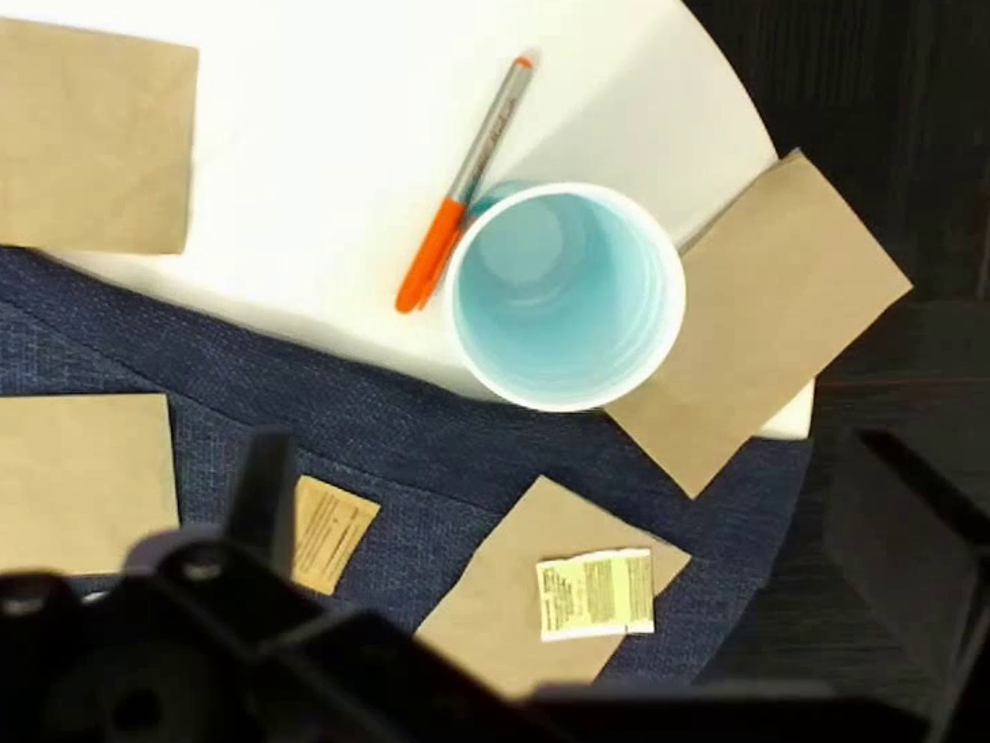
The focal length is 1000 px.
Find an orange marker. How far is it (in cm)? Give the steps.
Pixel: (423, 277)
Edges: (405, 313), (529, 56)
Size in the image = sqrt((529 - 405)^2 + (313 - 56)^2) = 285 px
Real size: about 14.2 cm
Depth = focal length * real size / size in the image = 1000 * 14.2 / 285 = 49.8 cm
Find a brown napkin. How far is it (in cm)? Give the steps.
Pixel: (18, 117)
Edges: (1, 243), (24, 22)
Size in the image = sqrt((24 - 1)^2 + (243 - 22)^2) = 222 px
Real size: about 10.7 cm
Depth = focal length * real size / size in the image = 1000 * 10.7 / 222 = 48.2 cm
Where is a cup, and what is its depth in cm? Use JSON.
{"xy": [566, 273], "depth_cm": 52.5}
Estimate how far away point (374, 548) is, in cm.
57.3
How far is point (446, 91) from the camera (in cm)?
49.4
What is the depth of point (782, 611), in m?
1.556
